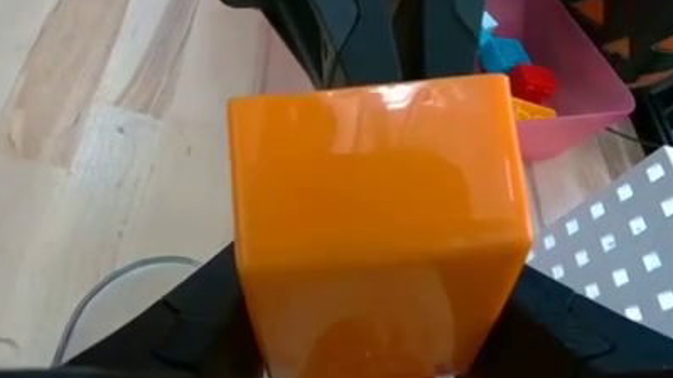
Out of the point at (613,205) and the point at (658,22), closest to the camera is the point at (613,205).
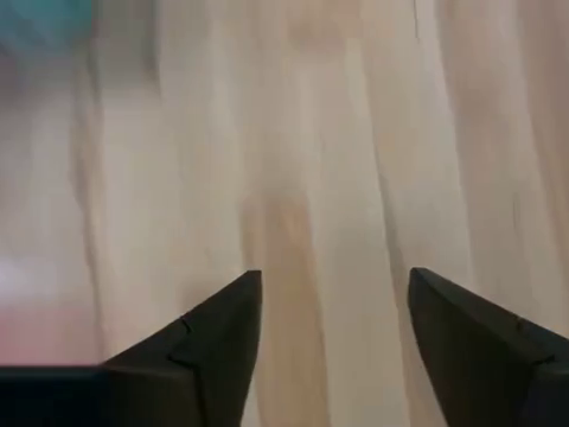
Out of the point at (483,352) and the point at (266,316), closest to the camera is the point at (483,352).
